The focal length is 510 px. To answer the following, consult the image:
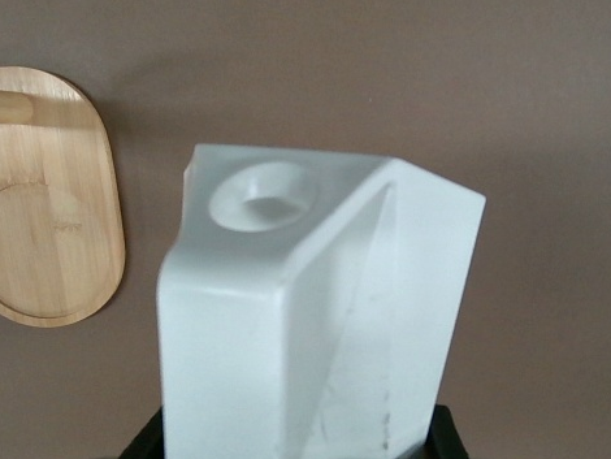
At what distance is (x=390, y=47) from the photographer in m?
0.429

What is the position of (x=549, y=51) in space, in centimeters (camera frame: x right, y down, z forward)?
(21.4, -15.6, 43.4)

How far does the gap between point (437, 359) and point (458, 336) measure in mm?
380

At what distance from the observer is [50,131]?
423 millimetres

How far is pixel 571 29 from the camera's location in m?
0.431

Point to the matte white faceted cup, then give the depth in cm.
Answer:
[304, 337], 9.3 cm

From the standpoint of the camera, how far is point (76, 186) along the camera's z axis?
433 millimetres

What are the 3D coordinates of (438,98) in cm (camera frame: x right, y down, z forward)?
(11.7, -11.4, 43.9)

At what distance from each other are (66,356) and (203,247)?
1.483 feet

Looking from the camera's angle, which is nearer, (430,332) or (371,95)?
(430,332)

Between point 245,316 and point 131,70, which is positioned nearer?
point 245,316

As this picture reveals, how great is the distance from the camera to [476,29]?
42.9cm

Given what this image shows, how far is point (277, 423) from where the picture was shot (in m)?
0.091

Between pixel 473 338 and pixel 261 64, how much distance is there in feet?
1.061

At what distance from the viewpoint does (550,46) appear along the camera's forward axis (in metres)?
0.433

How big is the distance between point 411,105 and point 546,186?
0.490 feet

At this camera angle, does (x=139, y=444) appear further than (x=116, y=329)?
No

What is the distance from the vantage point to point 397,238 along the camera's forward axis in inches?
4.33
